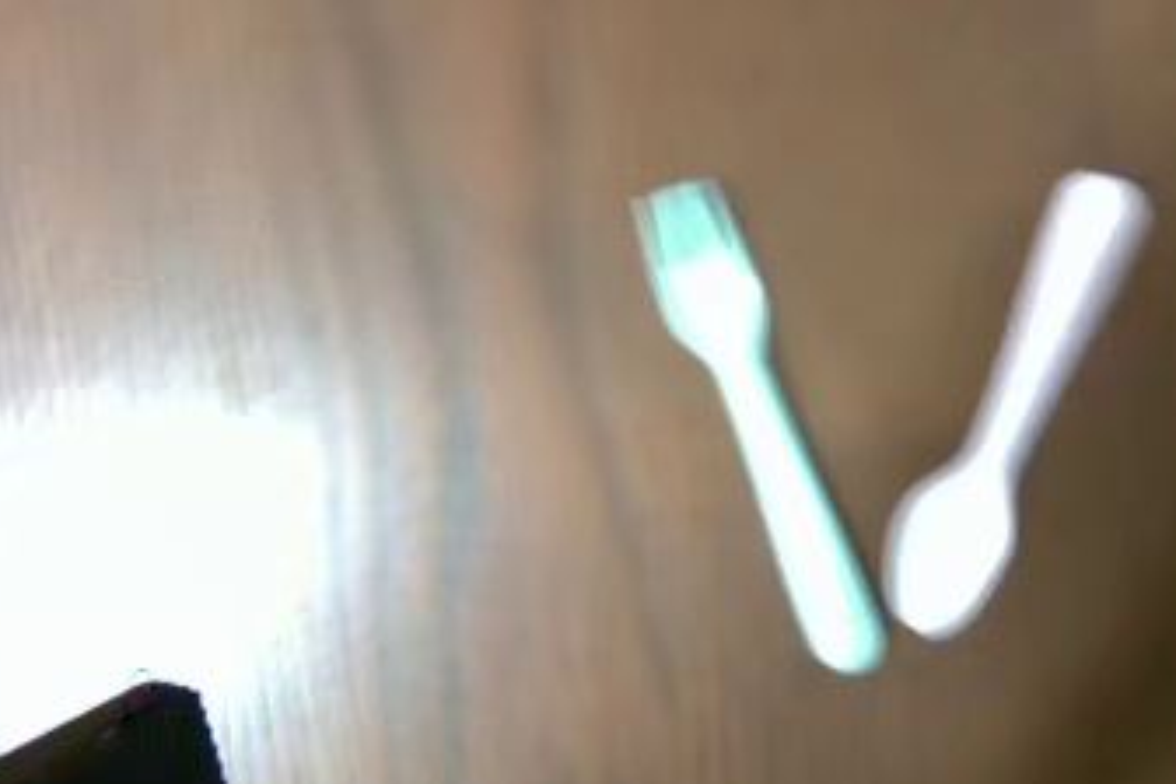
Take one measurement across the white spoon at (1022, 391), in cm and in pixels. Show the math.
True span ≈ 16.3 cm
Edge pixels: (909, 623), (1125, 183)
Span in pixels = √((1125 - 909)² + (623 - 183)²) = 490 px
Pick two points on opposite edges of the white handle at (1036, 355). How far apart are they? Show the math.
True span ≈ 10.4 cm
Edge pixels: (991, 462), (1112, 179)
Span in pixels = √((1112 - 991)² + (462 - 179)²) = 308 px
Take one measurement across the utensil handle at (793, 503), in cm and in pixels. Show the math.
True span ≈ 10.3 cm
Edge pixels: (739, 368), (860, 670)
Span in pixels = √((860 - 739)² + (670 - 368)²) = 325 px
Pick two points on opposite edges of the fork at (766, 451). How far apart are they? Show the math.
True span ≈ 16.3 cm
Edge pixels: (672, 186), (844, 671)
Span in pixels = √((844 - 672)² + (671 - 186)²) = 515 px
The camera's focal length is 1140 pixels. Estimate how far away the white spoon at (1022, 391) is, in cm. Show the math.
Distance from the camera = focal length × true span / span in pixels = 1140 × 16.3 / 490 = 37.9 cm
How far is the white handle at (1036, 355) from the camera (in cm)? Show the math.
Distance from the camera = focal length × true span / span in pixels = 1140 × 10.4 / 308 = 38.5 cm
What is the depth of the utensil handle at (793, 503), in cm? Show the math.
Distance from the camera = focal length × true span / span in pixels = 1140 × 10.3 / 325 = 36.1 cm
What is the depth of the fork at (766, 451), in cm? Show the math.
Distance from the camera = focal length × true span / span in pixels = 1140 × 16.3 / 515 = 36.1 cm
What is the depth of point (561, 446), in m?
0.36
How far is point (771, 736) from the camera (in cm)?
36.1
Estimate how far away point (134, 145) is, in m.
0.34
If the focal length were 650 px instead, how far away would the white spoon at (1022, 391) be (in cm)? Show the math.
Distance from the camera = focal length × true span / span in pixels = 650 × 16.3 / 490 = 21.6 cm
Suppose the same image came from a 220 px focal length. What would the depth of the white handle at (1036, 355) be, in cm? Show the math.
Distance from the camera = focal length × true span / span in pixels = 220 × 10.4 / 308 = 7.4 cm
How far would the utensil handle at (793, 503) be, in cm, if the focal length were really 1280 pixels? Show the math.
Distance from the camera = focal length × true span / span in pixels = 1280 × 10.3 / 325 = 40.6 cm
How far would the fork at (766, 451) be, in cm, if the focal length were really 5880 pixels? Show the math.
Distance from the camera = focal length × true span / span in pixels = 5880 × 16.3 / 515 = 186.1 cm
